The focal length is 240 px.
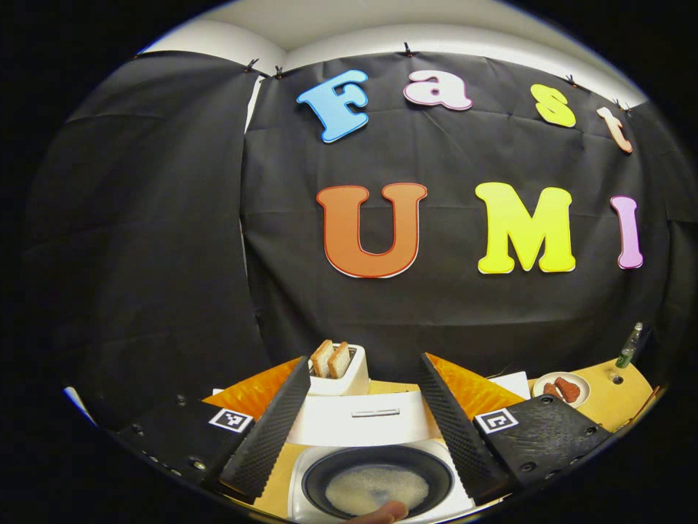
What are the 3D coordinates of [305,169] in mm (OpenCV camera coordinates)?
(-143, -329, 674)

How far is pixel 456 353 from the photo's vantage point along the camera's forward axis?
605mm

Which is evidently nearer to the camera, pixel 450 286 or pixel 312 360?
pixel 312 360

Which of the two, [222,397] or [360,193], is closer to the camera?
[222,397]

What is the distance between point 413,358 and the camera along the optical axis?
25.34 inches

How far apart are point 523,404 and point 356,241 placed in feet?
2.033

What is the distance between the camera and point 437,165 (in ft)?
1.916

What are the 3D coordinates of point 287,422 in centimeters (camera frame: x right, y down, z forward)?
(-3.5, 9.2, 8.9)

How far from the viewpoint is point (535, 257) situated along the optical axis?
0.521 m

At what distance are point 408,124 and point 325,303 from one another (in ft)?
2.227

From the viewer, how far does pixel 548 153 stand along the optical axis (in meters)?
0.450

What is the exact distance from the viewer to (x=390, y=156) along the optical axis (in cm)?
61.5

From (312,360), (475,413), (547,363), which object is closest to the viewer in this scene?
(475,413)

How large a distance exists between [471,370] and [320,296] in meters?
0.560

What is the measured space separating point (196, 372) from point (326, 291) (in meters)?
0.520

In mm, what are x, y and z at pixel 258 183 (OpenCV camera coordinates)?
(-298, -285, 670)

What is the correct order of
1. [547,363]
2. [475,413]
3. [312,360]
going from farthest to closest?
[547,363] → [312,360] → [475,413]

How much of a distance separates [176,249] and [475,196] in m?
0.851

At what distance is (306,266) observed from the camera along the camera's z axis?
68.6 centimetres

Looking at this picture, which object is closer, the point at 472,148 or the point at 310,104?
the point at 472,148

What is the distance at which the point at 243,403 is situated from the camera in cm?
8.3

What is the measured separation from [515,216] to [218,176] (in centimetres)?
89.6

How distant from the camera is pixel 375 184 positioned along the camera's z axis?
0.637 metres
